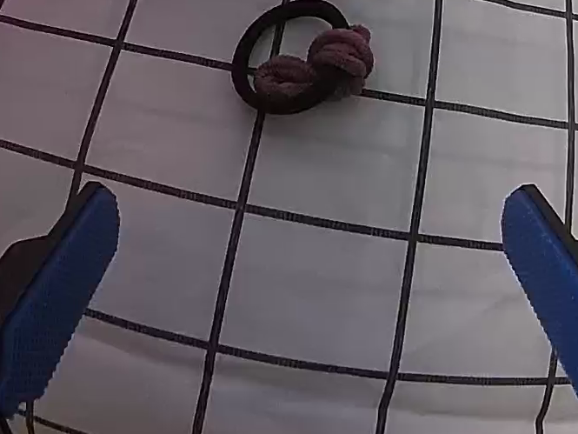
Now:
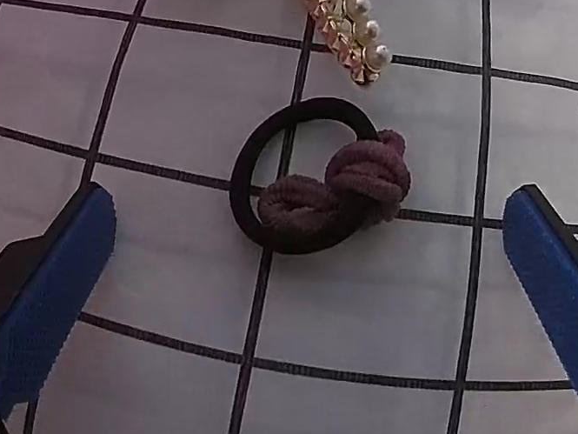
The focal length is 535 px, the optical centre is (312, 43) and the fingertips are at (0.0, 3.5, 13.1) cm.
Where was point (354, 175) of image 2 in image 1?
[329, 52]
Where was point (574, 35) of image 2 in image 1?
out of view
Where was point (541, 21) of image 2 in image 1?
out of view
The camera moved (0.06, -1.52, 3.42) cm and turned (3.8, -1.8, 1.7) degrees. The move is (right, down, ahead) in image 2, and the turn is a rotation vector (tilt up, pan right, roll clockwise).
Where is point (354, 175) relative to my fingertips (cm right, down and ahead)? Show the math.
Match in image 1: (329, 52)
Lens distortion: small
Corrected for the turn = (329, 52) rotated by (-3.8, 1.8, -1.7) degrees = (347, 87)
Shift in y = 87 − 175 = -88 px
Pixels from centre = 87 − 43 = 44 px
Depth = (focal length × move down − pixels from centre × move ahead) / shift = (535 × (-1.52) − 44 × 3.42) / (-88) = (-813.2 − 150.48) / (-88) = -963.68 / (-88) = 11.0 cm
Right of the camera = (x − centre x) × depth / focal length = (354 − 312) × 11.0 / 535 = 0.9 cm
Down from the camera = (y − centre y) × depth / focal length = (175 − 43) × 11.0 / 535 = 2.7 cm
From the fingertips = (right, down, depth) − fingertips = (0.9, 2.7, 11.0) − (0.0, 3.5, 13.1) = (0.9, -0.8, -2.1) cm
If I closed now, would that point be between the fingertips? maybe
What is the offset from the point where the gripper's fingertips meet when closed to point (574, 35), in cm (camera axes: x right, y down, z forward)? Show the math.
Match in image 1: out of view, so can't triangulate
Depth ≈ 13.9 cm
Right of the camera ≈ 7.5 cm
Down from the camera ≈ -0.2 cm
From the fingertips = (right, down, depth) − fingertips = (7.5, -0.2, 13.9) − (0.0, 3.5, 13.1) = (7.5, -3.7, 0.8) cm
If I closed now, would that point be between the fingertips? no
